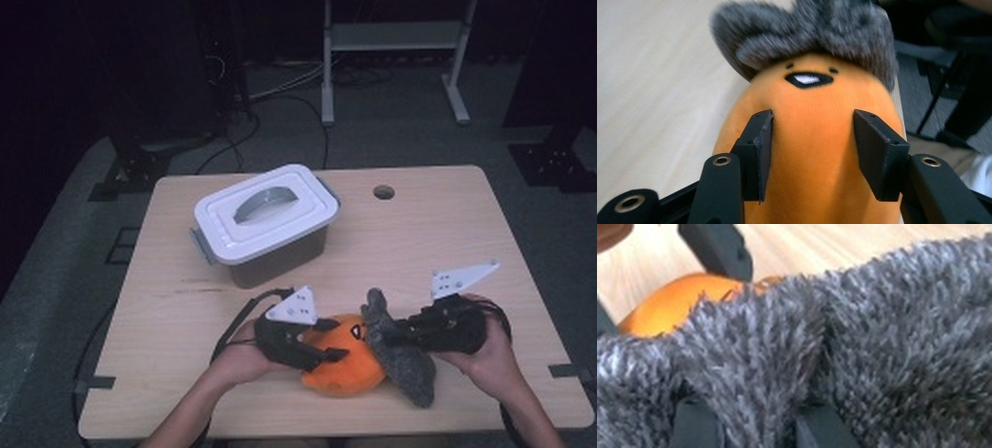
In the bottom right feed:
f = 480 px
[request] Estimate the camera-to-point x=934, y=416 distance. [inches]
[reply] 4.1in
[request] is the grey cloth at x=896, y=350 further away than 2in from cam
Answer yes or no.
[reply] Yes
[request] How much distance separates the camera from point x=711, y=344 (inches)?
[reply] 3.4in
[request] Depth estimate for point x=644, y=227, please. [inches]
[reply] 16.4in
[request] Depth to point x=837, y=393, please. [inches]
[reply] 3.8in
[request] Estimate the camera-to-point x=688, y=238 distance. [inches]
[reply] 7.0in
